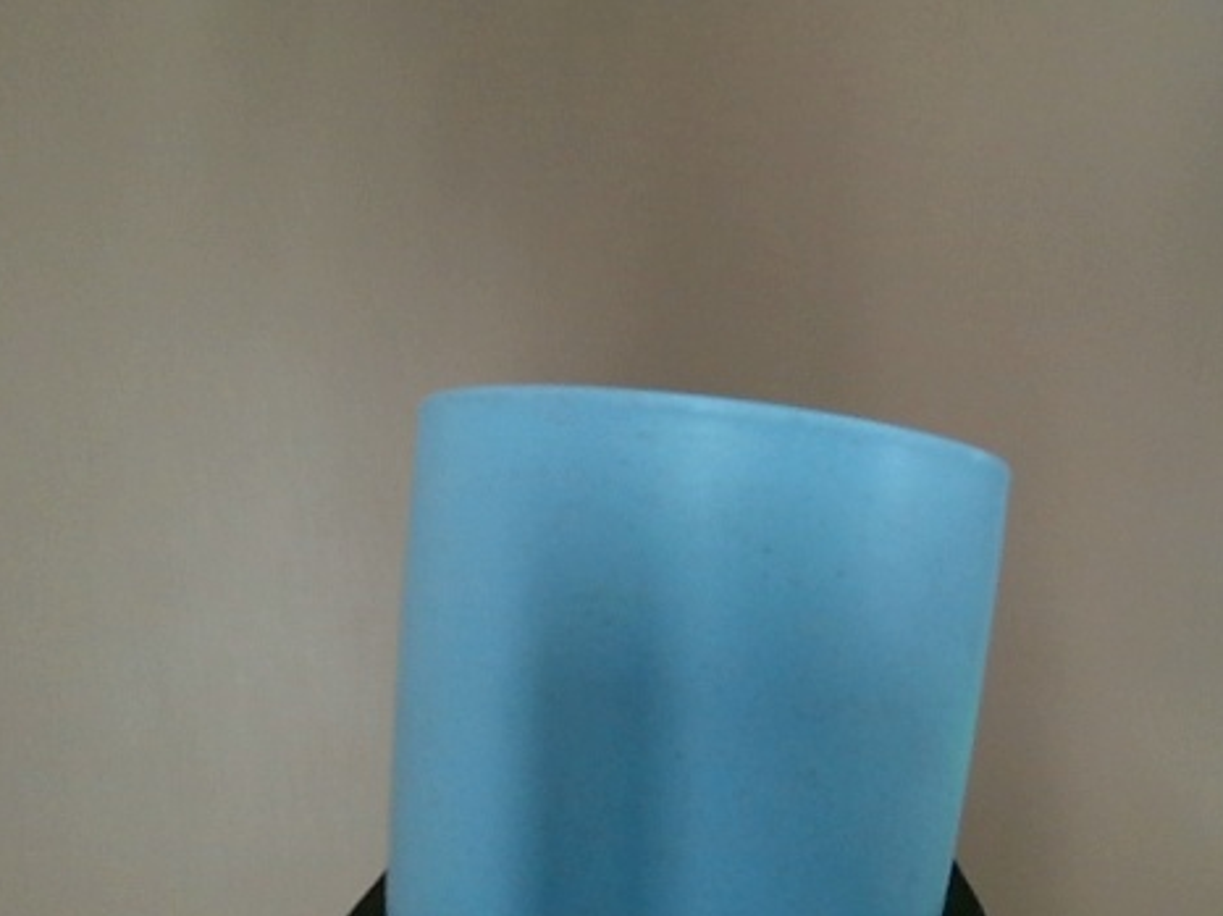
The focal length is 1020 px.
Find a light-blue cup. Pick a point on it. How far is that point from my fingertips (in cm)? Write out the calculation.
Where the fingertips would meet: at (676, 894), depth ≈ 16.4 cm
Light-blue cup: at (694, 631), depth ≈ 9.7 cm
Ahead = object depth - fingertip depth = 9.7 - 16.4 = -6.7 cm
Right of the fingertips ≈ 0.6 cm
Down from the fingertips ≈ -5.1 cm
Straight-line distance = √(ahead² + right² + down²) = √((-6.7)² + 0.6² + (-5.1)²) = 8.4 cm
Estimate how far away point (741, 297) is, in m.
0.470
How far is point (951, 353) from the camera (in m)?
0.496
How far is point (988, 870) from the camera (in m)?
0.475
